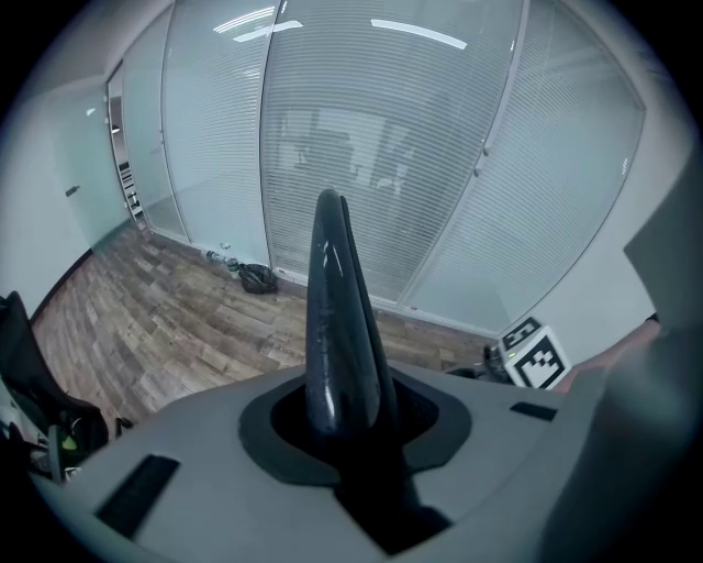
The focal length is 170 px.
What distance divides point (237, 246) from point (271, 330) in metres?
0.783

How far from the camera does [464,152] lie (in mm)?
571

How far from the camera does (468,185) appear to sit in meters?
0.660

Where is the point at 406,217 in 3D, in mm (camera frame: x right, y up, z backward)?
(309, 358, -867)

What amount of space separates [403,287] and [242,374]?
1233mm

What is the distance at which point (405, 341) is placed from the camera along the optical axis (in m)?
1.187

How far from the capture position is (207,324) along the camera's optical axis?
953 mm

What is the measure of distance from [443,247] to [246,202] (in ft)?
4.295

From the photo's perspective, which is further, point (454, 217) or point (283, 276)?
point (283, 276)

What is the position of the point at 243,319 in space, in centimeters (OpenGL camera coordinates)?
(-77.5, -27.3, -105.9)

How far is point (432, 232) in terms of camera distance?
888 millimetres

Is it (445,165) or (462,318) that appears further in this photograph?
(462,318)

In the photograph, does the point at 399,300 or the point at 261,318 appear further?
the point at 399,300

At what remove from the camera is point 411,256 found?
1029 mm

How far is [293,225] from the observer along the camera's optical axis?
1.050m

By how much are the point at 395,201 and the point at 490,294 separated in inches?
39.21

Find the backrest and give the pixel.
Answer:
(333,308)

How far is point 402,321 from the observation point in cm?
131.1
